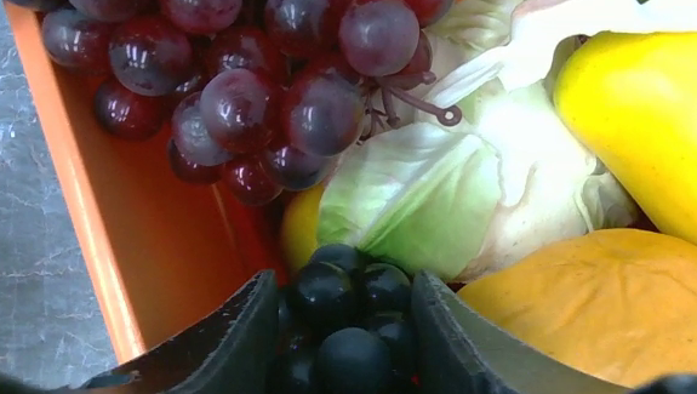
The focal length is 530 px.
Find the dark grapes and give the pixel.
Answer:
(342,377)

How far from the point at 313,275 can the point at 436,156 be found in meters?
0.051

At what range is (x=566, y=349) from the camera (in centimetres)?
12.4

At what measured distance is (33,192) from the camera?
0.313m

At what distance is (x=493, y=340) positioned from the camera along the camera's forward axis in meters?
0.092

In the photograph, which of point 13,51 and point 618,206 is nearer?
point 618,206

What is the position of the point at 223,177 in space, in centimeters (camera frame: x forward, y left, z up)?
(15.6, 3.7, 0.6)

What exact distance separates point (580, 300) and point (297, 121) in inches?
3.25

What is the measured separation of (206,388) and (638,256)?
115mm

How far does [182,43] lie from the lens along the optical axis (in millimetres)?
137

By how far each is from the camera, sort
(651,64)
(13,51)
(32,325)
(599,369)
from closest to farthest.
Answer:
1. (599,369)
2. (651,64)
3. (32,325)
4. (13,51)

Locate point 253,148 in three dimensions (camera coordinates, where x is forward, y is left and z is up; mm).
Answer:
(132, 24, 12)

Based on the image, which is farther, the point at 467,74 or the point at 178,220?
the point at 178,220

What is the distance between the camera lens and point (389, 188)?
6.24 inches

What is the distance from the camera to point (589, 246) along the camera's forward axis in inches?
5.63

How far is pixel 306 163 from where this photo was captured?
0.137 m

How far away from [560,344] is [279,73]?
0.100 m

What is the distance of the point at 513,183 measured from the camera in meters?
0.163
